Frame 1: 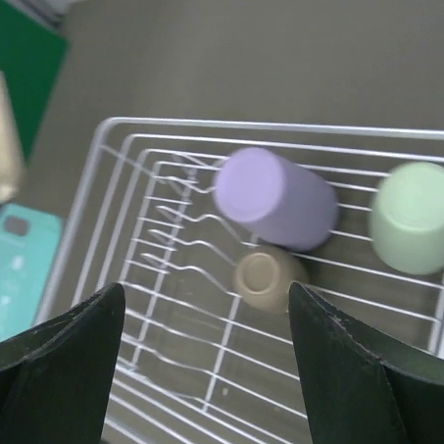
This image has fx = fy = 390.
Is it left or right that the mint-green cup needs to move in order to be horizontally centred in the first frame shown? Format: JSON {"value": "left"}
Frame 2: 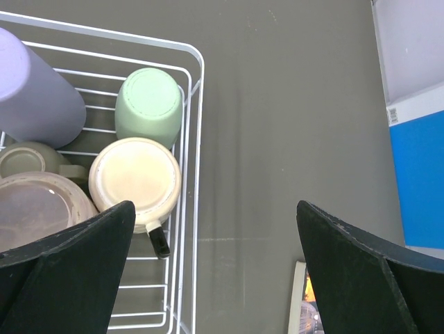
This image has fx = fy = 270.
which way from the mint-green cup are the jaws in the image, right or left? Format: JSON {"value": "right"}
